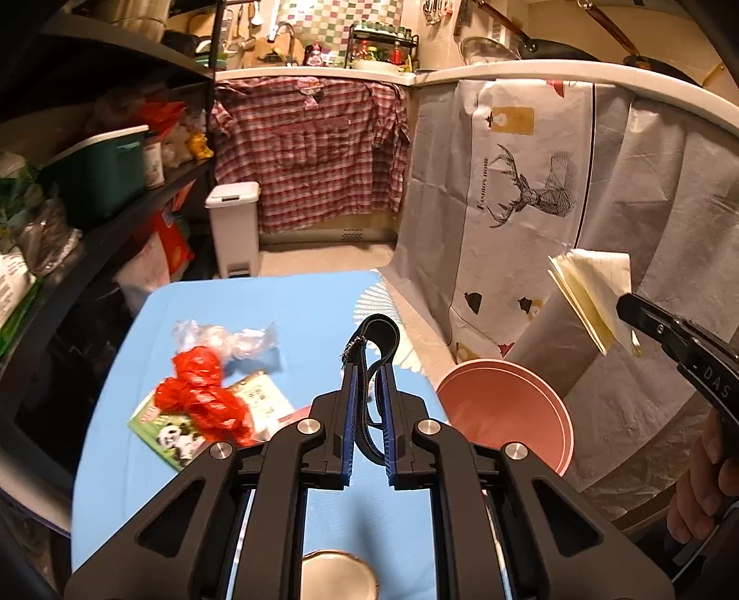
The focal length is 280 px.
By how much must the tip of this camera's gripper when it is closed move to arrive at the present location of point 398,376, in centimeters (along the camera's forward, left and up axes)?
(23.4, -3.8, -6.5)

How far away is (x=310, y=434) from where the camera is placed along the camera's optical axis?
0.246ft

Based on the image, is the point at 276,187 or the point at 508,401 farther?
the point at 276,187

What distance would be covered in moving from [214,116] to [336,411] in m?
1.168

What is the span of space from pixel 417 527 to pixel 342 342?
0.890ft

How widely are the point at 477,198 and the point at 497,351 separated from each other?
0.374 m

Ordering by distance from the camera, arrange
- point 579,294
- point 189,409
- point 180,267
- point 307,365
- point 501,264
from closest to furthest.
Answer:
1. point 579,294
2. point 189,409
3. point 307,365
4. point 501,264
5. point 180,267

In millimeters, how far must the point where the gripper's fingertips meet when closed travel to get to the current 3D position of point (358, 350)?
13

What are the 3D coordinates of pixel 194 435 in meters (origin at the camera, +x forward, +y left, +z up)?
(0.233, 0.185, -0.143)

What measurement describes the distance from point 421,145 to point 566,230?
716 millimetres

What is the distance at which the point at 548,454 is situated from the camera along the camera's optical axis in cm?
34.8

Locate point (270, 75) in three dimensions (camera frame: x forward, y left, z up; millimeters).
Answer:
(794, 386, 874)

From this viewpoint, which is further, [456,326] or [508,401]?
[456,326]

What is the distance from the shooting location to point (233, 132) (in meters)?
0.881

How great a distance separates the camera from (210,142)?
86.9 cm

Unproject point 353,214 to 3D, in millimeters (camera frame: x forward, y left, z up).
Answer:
(1285, 77, 403)

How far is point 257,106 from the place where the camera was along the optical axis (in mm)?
850

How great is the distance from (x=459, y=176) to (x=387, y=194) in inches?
23.76

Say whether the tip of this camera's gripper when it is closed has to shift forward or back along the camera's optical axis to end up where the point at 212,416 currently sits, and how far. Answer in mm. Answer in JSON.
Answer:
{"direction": "forward", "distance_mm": 94}

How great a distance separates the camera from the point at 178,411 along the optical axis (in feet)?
0.844

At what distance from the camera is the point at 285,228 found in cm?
118.0

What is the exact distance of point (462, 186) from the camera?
0.674 meters

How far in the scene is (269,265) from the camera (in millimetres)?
1169

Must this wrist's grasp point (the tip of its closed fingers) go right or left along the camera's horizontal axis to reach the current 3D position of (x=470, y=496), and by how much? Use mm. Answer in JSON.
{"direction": "right", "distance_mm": 24}

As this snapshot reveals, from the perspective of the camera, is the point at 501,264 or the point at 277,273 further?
the point at 277,273

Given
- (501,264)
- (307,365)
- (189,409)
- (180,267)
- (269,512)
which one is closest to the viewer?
(269,512)

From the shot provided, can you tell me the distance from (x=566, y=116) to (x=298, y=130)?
961mm
